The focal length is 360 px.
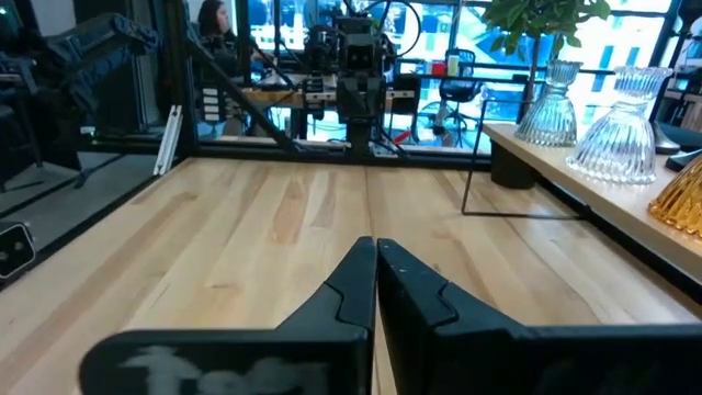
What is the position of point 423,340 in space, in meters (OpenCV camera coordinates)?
(0.014, 0.026, 0.066)

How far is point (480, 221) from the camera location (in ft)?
1.79

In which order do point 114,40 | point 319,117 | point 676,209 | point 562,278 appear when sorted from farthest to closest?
point 114,40
point 319,117
point 562,278
point 676,209

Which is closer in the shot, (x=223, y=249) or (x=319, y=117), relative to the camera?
(x=223, y=249)

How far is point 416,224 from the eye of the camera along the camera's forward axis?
527mm

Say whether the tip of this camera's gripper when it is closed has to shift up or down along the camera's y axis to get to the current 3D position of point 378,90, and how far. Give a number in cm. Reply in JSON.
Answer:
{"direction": "up", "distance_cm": 18.1}

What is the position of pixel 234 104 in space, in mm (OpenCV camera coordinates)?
(-246, -200, 768)

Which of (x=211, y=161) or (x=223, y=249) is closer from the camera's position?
(x=223, y=249)

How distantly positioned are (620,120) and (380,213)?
1.058 feet

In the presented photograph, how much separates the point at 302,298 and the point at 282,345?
0.34 m

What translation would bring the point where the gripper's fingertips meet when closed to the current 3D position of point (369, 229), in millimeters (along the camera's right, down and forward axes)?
(18, 26, 395)

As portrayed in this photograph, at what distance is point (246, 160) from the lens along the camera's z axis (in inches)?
29.68

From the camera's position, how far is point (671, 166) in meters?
0.34

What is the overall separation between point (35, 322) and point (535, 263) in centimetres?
52.6

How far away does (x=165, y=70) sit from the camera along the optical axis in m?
0.71

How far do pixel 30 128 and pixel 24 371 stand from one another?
589 mm

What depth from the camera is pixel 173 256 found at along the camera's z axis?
0.42 meters

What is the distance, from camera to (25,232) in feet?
1.21

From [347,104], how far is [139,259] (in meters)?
0.35

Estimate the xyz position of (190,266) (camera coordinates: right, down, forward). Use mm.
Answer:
(-179, 77, 402)

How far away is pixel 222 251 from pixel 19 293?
0.19 meters

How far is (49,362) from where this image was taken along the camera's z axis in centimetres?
27.6

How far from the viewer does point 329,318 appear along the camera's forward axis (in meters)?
0.06

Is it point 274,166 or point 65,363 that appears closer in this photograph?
point 65,363

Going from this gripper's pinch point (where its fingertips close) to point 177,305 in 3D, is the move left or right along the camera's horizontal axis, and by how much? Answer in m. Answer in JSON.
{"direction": "left", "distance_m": 0.176}

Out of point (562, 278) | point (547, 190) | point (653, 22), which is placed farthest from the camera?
point (653, 22)

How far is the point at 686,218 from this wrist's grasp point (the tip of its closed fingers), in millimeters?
224
